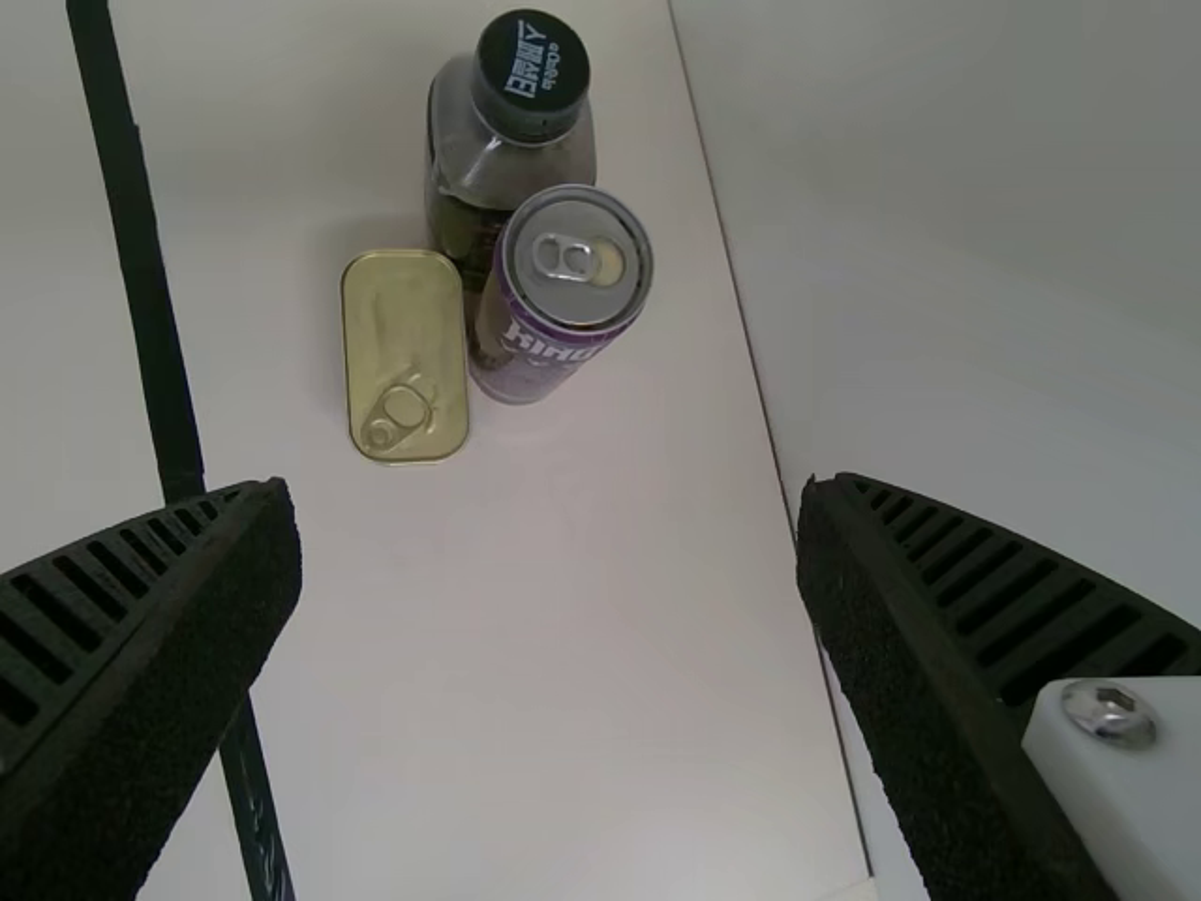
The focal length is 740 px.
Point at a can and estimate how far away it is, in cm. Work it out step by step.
Position in the image: (573, 263)
Edges: (491, 277), (632, 321)
Apparent span = √((632 - 491)² + (321 - 277)²) = 148 px
True span ≈ 5.2 cm
Depth = focal length × true span / apparent span = 740 × 5.2 / 148 = 26.0 cm
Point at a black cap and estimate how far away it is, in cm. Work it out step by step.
Position in the image: (532, 61)
Edges: (475, 76), (590, 76)
Apparent span = 590 - 475 = 115 px
True span ≈ 3.9 cm
Depth = focal length × true span / apparent span = 740 × 3.9 / 115 = 25.1 cm
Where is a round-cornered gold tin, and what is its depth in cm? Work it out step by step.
Position in the image: (402, 295)
Edges: (399, 251), (410, 461)
Apparent span = √((410 - 399)² + (461 - 251)²) = 210 px
True span ≈ 9.9 cm
Depth = focal length × true span / apparent span = 740 × 9.9 / 210 = 34.9 cm
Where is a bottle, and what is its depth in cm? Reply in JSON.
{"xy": [507, 113], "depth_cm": 24.7}
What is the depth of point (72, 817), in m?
0.062
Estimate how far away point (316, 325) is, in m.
0.378
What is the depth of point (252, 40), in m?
0.384
